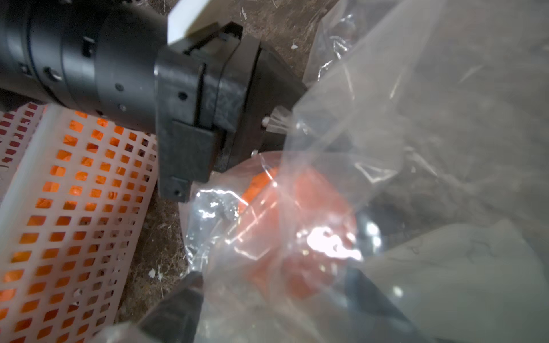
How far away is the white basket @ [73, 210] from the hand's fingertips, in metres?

0.158 m

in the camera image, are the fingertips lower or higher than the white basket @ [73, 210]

lower

